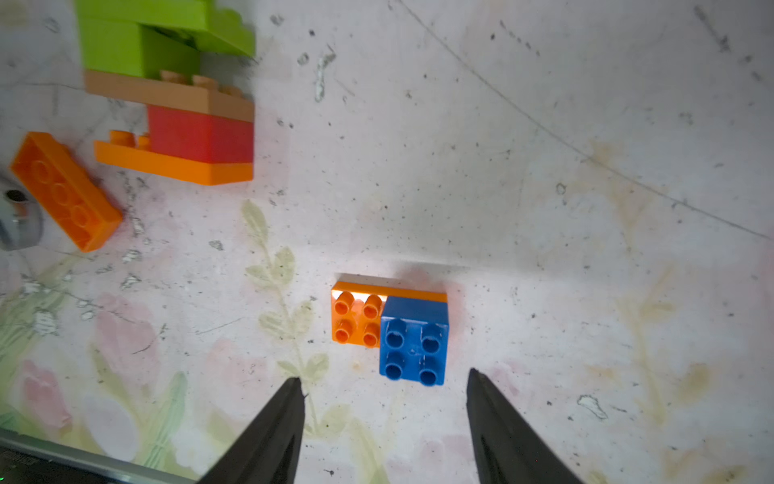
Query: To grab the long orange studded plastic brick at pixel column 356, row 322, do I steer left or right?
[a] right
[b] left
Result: b
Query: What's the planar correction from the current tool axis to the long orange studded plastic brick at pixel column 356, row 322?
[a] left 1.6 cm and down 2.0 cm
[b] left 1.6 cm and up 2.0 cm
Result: a
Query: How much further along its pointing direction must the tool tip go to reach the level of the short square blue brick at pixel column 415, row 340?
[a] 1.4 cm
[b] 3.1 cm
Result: b
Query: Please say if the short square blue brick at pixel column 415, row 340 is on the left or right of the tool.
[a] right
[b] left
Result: a
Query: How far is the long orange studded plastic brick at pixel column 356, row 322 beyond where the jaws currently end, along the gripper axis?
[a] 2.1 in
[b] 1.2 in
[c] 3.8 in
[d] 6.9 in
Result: a
